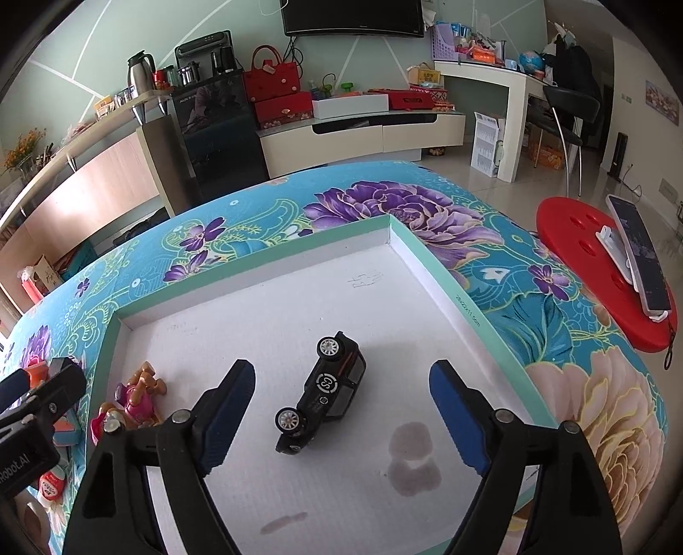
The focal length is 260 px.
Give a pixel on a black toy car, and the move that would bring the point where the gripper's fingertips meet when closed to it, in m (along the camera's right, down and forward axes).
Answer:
[327, 395], offset (-0.007, 0.013, -0.010)

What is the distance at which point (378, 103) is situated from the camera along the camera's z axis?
3.740 feet

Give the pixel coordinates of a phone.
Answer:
(640, 256)

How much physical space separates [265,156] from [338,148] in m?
0.372

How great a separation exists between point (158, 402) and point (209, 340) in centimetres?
6.8

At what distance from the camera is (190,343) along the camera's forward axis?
188 mm

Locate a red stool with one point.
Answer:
[598,278]

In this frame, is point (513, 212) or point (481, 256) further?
point (513, 212)

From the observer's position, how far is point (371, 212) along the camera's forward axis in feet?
0.916

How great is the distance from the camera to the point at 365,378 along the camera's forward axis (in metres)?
0.155

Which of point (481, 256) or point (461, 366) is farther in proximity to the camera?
point (481, 256)

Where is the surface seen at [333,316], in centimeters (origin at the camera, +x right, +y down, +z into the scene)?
(-0.5, 1.6, 19.0)

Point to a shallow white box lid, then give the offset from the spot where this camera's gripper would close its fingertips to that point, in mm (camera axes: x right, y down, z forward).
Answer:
(273,299), offset (-55, -32, 79)

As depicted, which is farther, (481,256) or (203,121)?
(203,121)

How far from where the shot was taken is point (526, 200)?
1149mm

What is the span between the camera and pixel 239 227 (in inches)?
11.50

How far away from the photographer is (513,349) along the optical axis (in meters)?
0.148

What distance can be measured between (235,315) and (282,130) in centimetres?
117.0

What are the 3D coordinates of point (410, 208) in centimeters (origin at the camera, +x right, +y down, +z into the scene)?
(8.0, -9.7, 27.9)

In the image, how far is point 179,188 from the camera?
0.944 meters

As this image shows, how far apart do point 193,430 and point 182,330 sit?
0.165 meters
